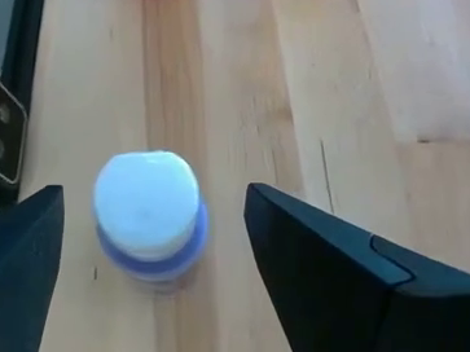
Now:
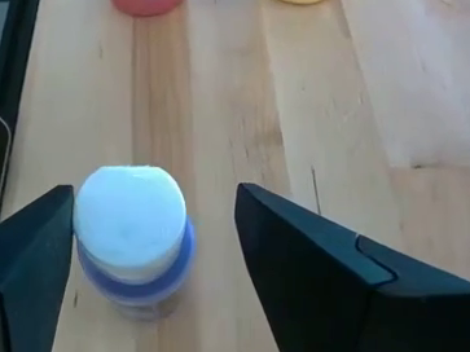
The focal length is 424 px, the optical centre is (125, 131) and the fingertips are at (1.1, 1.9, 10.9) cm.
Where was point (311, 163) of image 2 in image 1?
[320, 138]
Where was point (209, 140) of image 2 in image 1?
[220, 118]
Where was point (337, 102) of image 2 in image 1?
[345, 78]
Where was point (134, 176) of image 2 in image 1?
[148, 162]
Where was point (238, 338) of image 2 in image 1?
[252, 313]
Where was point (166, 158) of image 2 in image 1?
[179, 137]
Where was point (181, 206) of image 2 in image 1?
[194, 191]
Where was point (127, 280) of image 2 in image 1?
[144, 257]
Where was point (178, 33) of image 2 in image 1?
[187, 10]
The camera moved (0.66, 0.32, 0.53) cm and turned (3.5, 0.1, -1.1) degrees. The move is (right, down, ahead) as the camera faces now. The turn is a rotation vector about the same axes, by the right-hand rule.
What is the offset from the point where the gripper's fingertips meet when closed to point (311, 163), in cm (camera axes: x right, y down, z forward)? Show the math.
Same point in image 1: (320, 138)
Lens distortion: small
Without the rotation = (320, 138) rotated by (-3.5, -0.1, 1.1) degrees = (319, 168)
Shift in x = 319 - 311 = 8 px, too small to triangulate
Depth by eye: about 20.1 cm
Right of the camera = (x - centre x) * depth / focal length = (311 - 125) * 20.1 / 424 = 8.8 cm
Down from the camera = (y - centre y) * depth / focal length = (163 - 131) * 20.1 / 424 = 1.5 cm
From the fingertips = (right, down, depth) - fingertips = (8.8, 1.5, 20.1) - (1.1, 1.9, 10.9) = (7.7, -0.4, 9.2) cm
Would the fingertips close on that exact spot? no
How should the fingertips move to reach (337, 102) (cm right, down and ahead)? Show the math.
Same point in image 1: (345, 78)
Lens distortion: small
Without the rotation = (345, 78) rotated by (-3.5, -0.1, 1.1) degrees = (344, 108)
Shift in x = 344 - 337 = 7 px, too small to triangulate
Depth by eye: about 21.6 cm
Right of the camera = (x - centre x) * depth / focal length = (337 - 125) * 21.6 / 424 = 10.8 cm
Down from the camera = (y - centre y) * depth / focal length = (102 - 131) * 21.6 / 424 = -1.5 cm
From the fingertips = (right, down, depth) - fingertips = (10.8, -1.5, 21.6) - (1.1, 1.9, 10.9) = (9.7, -3.4, 10.7) cm
Would the fingertips close on that exact spot? no
